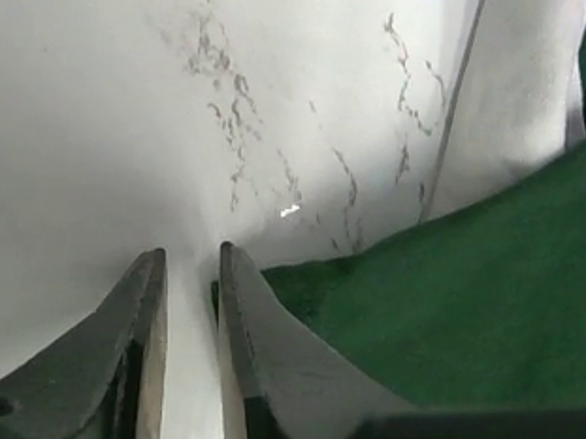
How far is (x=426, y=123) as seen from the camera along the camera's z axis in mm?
185

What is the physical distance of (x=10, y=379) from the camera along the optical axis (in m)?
0.08

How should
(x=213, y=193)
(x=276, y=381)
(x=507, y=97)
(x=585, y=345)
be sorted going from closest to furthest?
(x=276, y=381) < (x=213, y=193) < (x=507, y=97) < (x=585, y=345)

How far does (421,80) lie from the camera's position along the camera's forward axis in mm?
181

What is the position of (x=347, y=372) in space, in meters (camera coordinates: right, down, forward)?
(0.006, 0.018, 0.089)

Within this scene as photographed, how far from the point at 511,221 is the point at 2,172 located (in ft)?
0.38

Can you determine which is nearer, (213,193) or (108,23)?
(108,23)

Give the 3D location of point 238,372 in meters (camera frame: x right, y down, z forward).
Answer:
(-0.007, 0.018, 0.089)

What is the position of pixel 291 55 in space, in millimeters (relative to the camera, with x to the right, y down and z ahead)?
(-1, -35, 159)

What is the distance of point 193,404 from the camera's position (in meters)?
0.17

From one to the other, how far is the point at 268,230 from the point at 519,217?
0.06m

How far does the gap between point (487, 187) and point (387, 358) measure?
4.8cm

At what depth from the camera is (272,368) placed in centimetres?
8.8

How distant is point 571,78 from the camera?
19.4 centimetres

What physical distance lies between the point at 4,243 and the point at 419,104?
0.337ft

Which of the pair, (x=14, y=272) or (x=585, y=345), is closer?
(x=14, y=272)

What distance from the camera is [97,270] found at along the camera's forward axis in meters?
0.14

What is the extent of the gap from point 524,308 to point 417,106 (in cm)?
5.6

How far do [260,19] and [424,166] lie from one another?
6.0cm

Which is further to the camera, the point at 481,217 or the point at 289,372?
the point at 481,217

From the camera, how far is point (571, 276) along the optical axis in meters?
0.19

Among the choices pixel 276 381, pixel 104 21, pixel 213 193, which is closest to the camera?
pixel 276 381

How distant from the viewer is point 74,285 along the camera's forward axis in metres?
0.14
